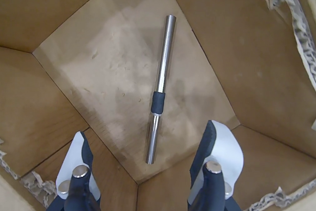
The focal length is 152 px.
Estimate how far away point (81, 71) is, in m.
0.238
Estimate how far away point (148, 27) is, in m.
0.216
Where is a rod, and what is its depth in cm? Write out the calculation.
Location: (162, 81)
Edges: (149, 164), (170, 15)
Size in pixels = sqrt((170 - 149)^2 + (164 - 15)^2) = 150 px
True size ≈ 23.4 cm
Distance from the camera = focal length * true size / size in pixels = 152 * 23.4 / 150 = 23.7 cm
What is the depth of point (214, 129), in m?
0.094
